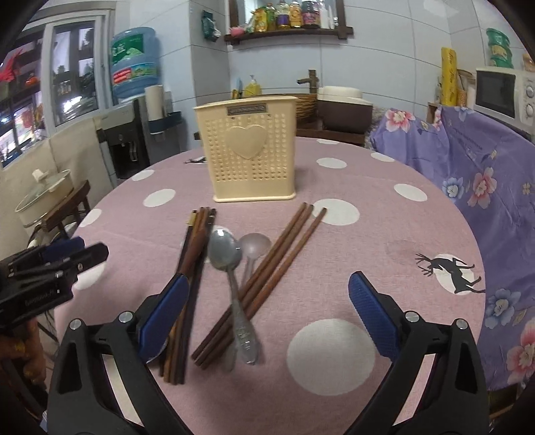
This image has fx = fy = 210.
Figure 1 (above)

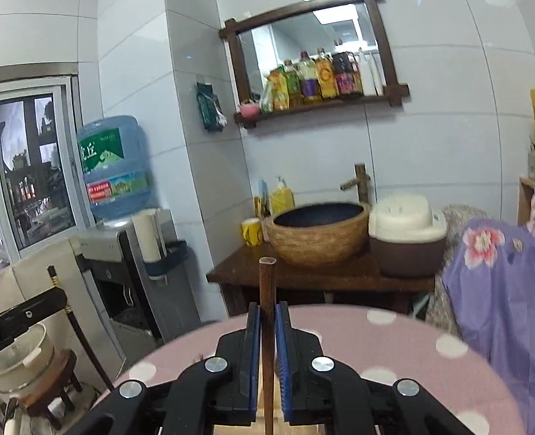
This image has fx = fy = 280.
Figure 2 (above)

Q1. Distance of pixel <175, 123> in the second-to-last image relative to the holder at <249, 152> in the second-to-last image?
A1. Estimated: 0.807 m.

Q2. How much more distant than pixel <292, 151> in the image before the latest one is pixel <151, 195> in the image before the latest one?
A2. Pixel <151, 195> in the image before the latest one sits 0.095 m further back.

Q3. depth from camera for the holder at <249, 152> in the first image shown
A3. It's 0.279 m away.

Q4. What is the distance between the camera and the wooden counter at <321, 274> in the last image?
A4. Close to 0.834 m.

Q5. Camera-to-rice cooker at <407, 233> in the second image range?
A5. The rice cooker at <407, 233> in the second image sits about 0.647 m away.

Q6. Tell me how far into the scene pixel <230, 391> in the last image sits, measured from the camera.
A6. Close to 0.063 m.

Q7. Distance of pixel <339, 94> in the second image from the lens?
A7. The depth is 0.970 m.

